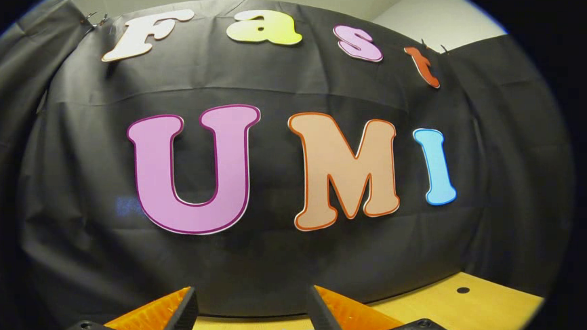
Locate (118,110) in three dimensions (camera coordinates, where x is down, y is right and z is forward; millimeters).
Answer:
(-187, -444, 419)

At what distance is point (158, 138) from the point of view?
427mm

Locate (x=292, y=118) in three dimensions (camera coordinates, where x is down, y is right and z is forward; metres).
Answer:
(-0.126, 0.000, 0.506)

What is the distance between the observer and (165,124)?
0.436 meters

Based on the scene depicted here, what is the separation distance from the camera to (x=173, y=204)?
0.413 metres

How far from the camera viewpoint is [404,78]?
0.691 metres

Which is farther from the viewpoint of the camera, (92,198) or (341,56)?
(341,56)

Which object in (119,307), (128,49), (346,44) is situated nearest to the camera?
(119,307)

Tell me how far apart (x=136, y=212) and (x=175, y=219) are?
102mm

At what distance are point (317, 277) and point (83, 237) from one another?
2.041 feet

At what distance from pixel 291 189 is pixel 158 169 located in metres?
0.309

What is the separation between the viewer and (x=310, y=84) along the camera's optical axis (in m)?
0.576

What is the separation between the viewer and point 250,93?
525 mm

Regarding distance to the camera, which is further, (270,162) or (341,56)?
(341,56)

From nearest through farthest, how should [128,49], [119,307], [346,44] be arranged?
[119,307]
[128,49]
[346,44]

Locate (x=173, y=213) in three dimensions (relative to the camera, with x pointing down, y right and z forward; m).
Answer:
(0.117, -0.260, 0.410)

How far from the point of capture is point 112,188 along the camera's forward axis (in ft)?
1.241

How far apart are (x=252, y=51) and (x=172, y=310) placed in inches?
26.81

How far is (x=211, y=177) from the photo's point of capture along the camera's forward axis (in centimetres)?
44.8

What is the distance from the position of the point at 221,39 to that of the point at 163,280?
799 mm

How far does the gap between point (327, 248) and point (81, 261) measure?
65.3 cm

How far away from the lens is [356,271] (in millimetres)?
488

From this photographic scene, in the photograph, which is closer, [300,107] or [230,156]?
[230,156]
